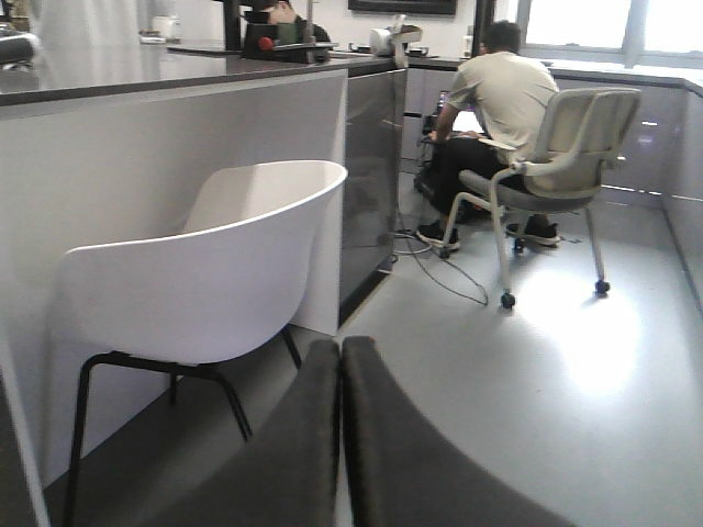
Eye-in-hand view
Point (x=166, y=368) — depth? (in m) 1.01
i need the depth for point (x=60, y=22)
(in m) 1.90
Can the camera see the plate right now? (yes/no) No
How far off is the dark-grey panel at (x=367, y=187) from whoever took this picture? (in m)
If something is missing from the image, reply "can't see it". 1.95
